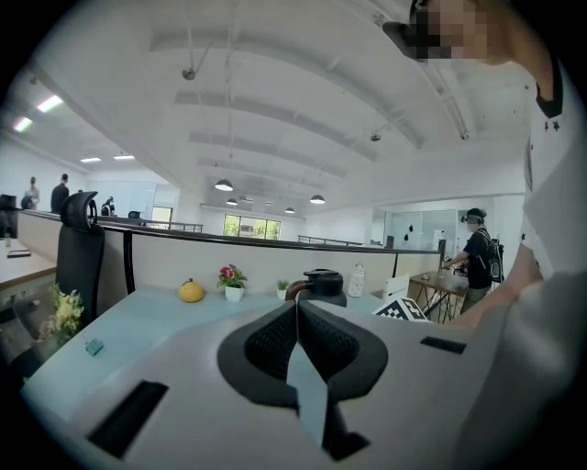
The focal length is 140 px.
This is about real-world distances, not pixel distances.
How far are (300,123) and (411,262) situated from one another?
3.363 m

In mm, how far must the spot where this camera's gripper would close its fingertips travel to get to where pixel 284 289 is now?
564

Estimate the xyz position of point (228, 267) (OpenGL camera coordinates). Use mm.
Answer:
(-273, -143, -544)

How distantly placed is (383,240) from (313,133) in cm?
403.8

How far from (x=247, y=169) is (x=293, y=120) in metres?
2.504

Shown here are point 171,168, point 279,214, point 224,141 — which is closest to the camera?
point 171,168

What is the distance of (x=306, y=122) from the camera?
2715mm

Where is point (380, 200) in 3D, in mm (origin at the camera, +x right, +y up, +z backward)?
(2479, 951, -3569)

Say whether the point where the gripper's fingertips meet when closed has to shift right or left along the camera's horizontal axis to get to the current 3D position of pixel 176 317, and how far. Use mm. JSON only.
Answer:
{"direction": "left", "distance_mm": 396}

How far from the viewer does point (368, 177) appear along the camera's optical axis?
3.950 m

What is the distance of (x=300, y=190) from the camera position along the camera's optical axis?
5.762 meters

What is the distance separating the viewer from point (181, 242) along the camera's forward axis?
0.496m

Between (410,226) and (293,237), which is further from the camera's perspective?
(293,237)

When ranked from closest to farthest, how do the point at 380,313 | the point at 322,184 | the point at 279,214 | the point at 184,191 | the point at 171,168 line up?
the point at 380,313 → the point at 171,168 → the point at 184,191 → the point at 322,184 → the point at 279,214

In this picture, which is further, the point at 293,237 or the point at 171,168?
the point at 293,237

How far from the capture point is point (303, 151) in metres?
3.845

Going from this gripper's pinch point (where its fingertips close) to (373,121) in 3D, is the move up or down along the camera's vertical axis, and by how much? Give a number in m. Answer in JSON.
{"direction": "up", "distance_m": 2.432}

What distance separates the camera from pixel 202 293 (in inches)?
18.97

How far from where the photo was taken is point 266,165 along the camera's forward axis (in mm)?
4412

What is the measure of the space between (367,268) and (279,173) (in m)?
4.741

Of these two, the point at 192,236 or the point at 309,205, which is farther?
the point at 309,205

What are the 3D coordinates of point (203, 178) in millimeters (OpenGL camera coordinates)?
(-3691, 2244, -4855)

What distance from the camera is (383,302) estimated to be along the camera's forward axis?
2.079 feet

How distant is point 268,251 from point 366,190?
438.0 cm

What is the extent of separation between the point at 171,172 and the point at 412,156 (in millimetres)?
6312

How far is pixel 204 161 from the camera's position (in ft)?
12.879

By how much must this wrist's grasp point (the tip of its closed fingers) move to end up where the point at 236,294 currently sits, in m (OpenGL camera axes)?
(-0.246, -0.197, -0.412)
